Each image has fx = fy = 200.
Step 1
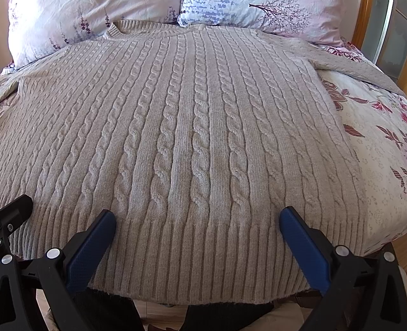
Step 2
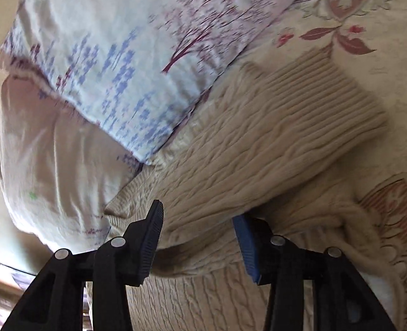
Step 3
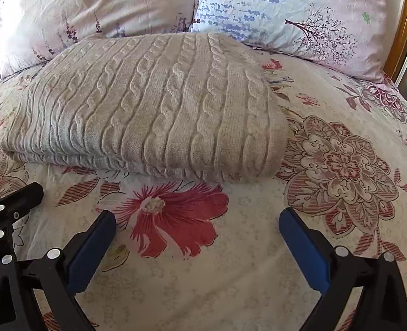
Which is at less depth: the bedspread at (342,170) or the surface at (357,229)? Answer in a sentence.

Between the bedspread at (342,170) and the surface at (357,229), the lens is nearest to the surface at (357,229).

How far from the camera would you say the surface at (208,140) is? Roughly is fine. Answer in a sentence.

In this image, the depth of the surface at (208,140) is roughly 98 mm.

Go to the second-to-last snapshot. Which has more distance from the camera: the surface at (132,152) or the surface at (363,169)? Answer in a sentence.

Measured from the camera, the farther of the surface at (363,169) and the surface at (132,152) is the surface at (132,152).

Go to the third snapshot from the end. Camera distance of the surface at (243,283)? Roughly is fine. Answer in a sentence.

The surface at (243,283) has a depth from the camera of 89 mm.

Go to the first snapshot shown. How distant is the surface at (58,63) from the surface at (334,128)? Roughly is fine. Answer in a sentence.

The real-world distance between the surface at (334,128) and the surface at (58,63) is approximately 446 mm.

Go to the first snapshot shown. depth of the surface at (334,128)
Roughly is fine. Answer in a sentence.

The estimated depth of the surface at (334,128) from the camera is 148 mm.

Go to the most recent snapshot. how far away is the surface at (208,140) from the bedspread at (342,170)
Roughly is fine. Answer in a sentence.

The segment joining the bedspread at (342,170) and the surface at (208,140) has a length of 126 mm.

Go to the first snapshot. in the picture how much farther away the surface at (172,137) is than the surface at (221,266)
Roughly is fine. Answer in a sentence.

Compared with the surface at (221,266), the surface at (172,137) is farther from the lens by 48 mm.

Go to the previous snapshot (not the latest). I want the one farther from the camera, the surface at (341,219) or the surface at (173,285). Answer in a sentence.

When the surface at (341,219) and the surface at (173,285) are compared by camera distance, the farther is the surface at (173,285).

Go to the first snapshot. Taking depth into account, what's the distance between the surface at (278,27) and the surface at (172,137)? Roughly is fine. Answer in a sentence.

The distance from the surface at (278,27) to the surface at (172,137) is 385 mm.

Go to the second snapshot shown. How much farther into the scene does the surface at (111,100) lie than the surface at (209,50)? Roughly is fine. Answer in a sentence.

Along the optical axis, the surface at (111,100) is offset behind the surface at (209,50) by 44 mm.

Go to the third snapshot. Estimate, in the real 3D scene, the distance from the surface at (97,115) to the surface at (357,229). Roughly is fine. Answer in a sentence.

The straight-line distance between the surface at (97,115) and the surface at (357,229) is 199 mm.

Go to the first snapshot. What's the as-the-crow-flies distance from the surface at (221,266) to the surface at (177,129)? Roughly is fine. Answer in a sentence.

The 3D distance between the surface at (221,266) and the surface at (177,129) comes to 99 mm.

